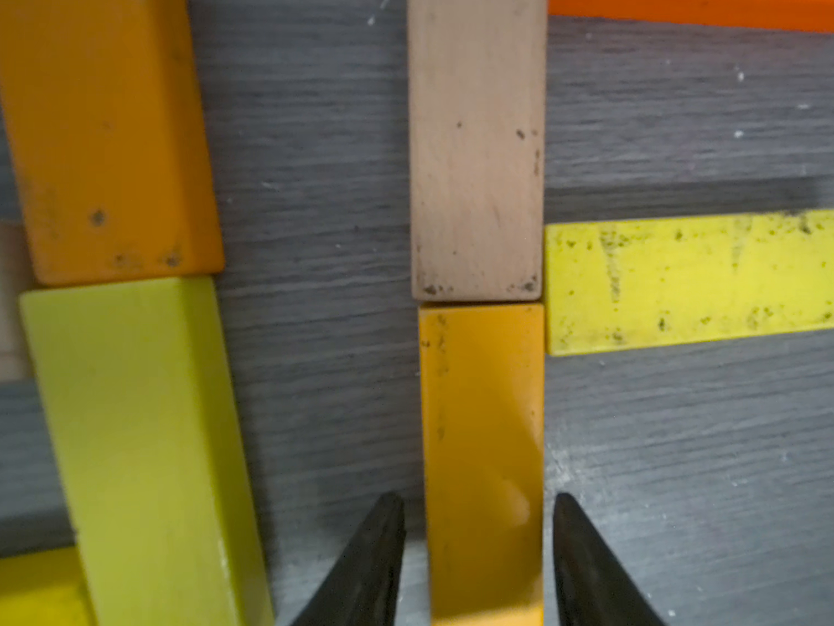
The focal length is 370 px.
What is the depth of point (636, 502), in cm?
11.2
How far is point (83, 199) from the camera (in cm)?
7.2
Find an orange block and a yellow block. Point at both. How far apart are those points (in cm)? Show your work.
Orange block: pixel (482, 447), depth ≈ 8.4 cm
Yellow block: pixel (706, 280), depth ≈ 9.1 cm
Difference in the image plane ≈ 6.6 cm
Depth difference = 9.1 − 8.4 = 0.7 cm
Straight-line distance = √(difference in the image plane² + depth difference²) = √(6.6² + 0.7²) = 6.6 cm
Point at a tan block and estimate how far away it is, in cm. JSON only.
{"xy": [476, 143], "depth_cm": 7.9}
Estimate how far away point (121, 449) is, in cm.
7.6
